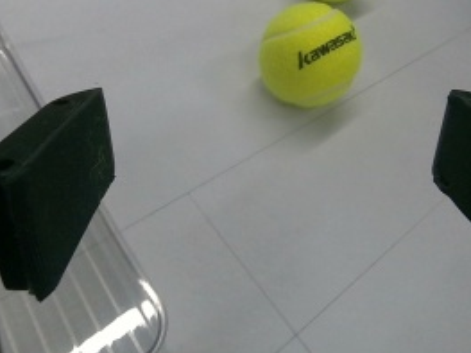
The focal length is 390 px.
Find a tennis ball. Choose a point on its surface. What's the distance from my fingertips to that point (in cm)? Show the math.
Where the fingertips would meet: pixel (265, 126), depth ≈ 10.8 cm
Tennis ball: pixel (310, 49), depth ≈ 22.5 cm
Forward = object depth - fingertip depth = 22.5 - 10.8 = 11.7 cm
Right of the fingertips ≈ 3.1 cm
Down from the fingertips ≈ -5.0 cm
Straight-line distance = sqrt(forward^2 + right^2 + down^2) = sqrt(11.7^2 + 3.1^2 + (-5.0)^2) = 13.1 cm
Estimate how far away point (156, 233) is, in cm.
20.2
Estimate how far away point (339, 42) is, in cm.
22.7
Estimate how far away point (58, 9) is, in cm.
30.7
